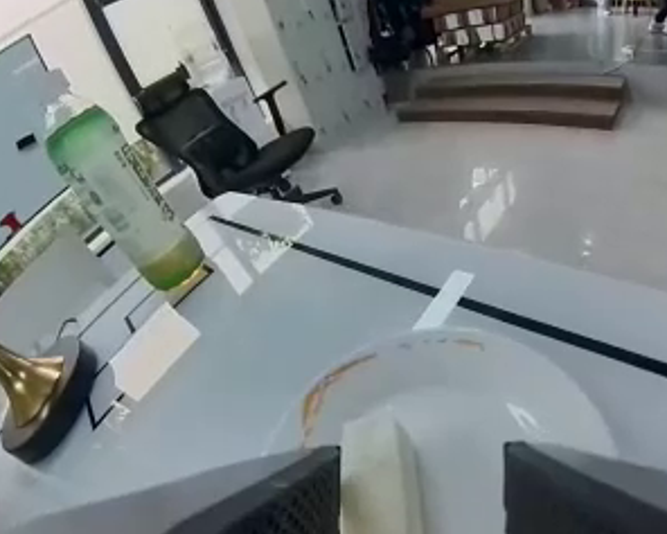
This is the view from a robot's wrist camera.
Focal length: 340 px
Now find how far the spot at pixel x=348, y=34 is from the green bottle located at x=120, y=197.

325 cm

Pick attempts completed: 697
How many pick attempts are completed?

697 pick attempts

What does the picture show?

A gripper is over a white plate holding a pale block-like object on a table, with a green-tinted bottle and an office chair beyond.

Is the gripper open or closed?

It's open.

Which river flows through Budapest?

The Danube

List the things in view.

A table, a plate with a pale object, a bottle, a gold and black stand, an office chair, steps and gripper fingers.

